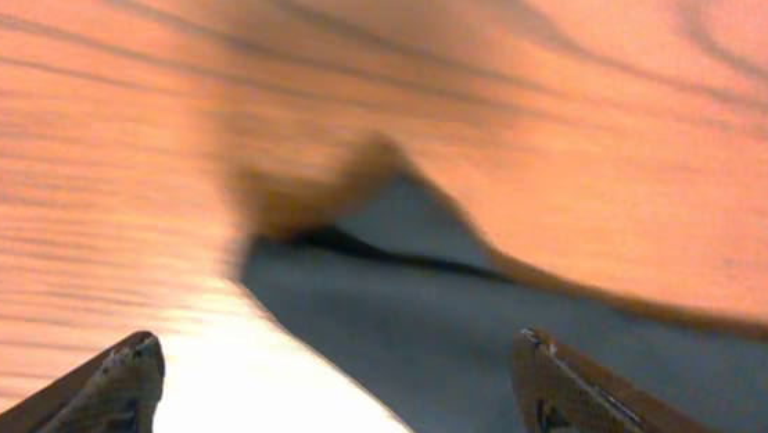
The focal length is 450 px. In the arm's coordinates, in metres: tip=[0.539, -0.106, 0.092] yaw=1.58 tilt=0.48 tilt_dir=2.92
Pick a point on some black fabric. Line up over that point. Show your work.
Black fabric: at (383, 286)
Spot straight below the gripper: (309, 275)
Error right in the image ~ 0.032 m
Error up in the image ~ -0.005 m
Image right, in the arm's axes = (cos(yaw), sin(yaw)) = (cos(1.58), sin(1.58)) = (-0.009, 1.000)
Image up, in the arm's axes = (-sin(yaw), cos(yaw)) = (-1.000, -0.009)
Move = error right * image right + error up * image up = 0.032 * (-0.009, 1.000) + (-0.005) * (-1.000, -0.009) = (0.005, 0.032) m
Target = tip + move = (0.539, -0.106) + (0.005, 0.032) = (0.544, -0.074) m
Distance to move = sqrt(0.005**2 + 0.032**2) = 0.032 m
Lined up already (within 0.02 m)? 0.032 >= 0.02, so no
